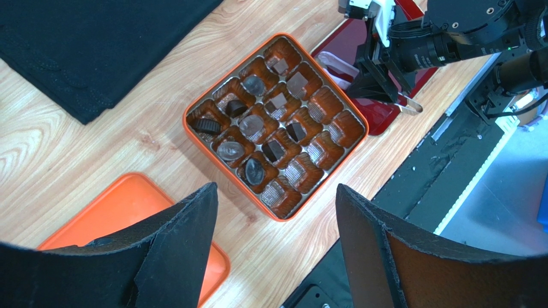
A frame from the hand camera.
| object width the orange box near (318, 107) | 7.3 inches |
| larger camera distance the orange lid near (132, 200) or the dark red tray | the dark red tray |
